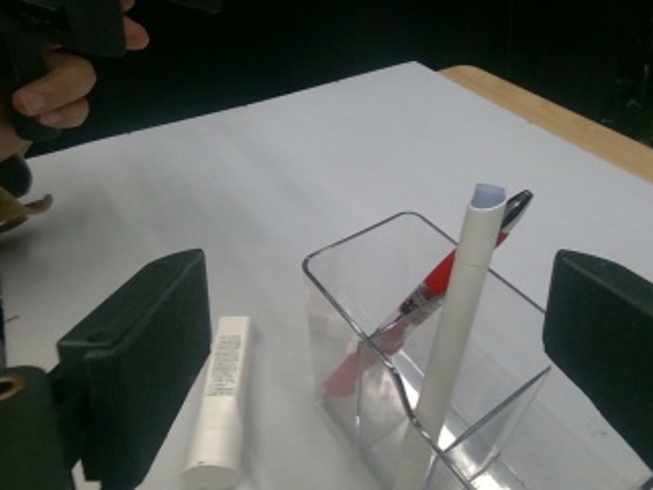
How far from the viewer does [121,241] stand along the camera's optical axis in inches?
13.50

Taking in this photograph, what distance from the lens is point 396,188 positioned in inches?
15.48

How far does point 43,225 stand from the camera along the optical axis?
1.172ft

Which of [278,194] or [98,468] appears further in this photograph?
[278,194]

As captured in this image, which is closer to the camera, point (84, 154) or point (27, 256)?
point (27, 256)

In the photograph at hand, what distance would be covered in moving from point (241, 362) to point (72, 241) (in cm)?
19.3

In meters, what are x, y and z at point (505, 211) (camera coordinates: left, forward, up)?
(-0.065, 0.161, 0.012)

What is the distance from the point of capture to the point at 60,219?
363mm

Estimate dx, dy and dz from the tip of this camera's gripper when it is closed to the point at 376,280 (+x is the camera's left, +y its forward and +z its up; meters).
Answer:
(-0.014, 0.102, -0.011)

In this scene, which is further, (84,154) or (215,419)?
(84,154)

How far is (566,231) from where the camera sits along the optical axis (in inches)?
13.70

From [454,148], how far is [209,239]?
0.845ft

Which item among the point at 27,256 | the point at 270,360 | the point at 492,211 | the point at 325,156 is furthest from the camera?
the point at 325,156

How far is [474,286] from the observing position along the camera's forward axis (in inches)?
6.34

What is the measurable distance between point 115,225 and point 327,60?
3.110 ft

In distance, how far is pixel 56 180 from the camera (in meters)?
0.40

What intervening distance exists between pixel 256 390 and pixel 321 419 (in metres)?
0.04

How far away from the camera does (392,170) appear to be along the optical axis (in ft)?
1.36

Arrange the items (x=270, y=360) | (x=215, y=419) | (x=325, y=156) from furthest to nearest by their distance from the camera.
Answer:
(x=325, y=156) > (x=270, y=360) > (x=215, y=419)

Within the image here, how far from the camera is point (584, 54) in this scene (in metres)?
1.40

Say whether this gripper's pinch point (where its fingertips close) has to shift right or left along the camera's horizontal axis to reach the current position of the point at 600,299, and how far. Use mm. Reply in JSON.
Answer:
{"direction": "right", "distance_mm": 39}

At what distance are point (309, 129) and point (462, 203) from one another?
189 mm

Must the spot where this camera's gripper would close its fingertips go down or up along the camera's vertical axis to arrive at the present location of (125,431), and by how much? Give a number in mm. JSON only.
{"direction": "down", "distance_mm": 20}

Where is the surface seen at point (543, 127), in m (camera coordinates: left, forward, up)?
(-0.251, 0.508, 0.136)

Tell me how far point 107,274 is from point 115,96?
0.70m

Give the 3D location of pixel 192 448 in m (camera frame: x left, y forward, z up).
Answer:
(0.061, 0.204, -0.094)

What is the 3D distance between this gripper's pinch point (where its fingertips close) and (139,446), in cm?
6.4
